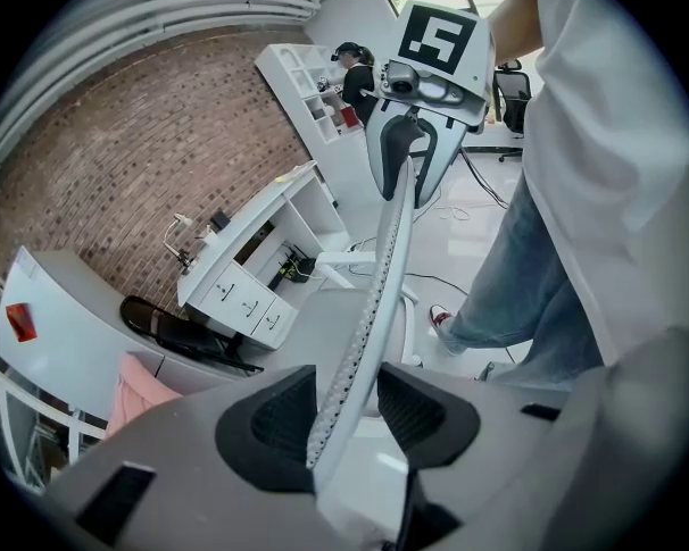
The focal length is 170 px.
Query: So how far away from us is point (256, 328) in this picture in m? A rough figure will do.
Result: approximately 0.99 meters
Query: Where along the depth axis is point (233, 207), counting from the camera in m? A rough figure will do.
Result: approximately 1.21 meters
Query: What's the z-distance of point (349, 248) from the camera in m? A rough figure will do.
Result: approximately 1.49 meters
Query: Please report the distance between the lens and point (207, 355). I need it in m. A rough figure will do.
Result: approximately 0.78 meters
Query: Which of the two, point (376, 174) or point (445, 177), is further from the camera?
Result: point (445, 177)
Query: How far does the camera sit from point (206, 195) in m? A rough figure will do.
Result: approximately 1.02 meters
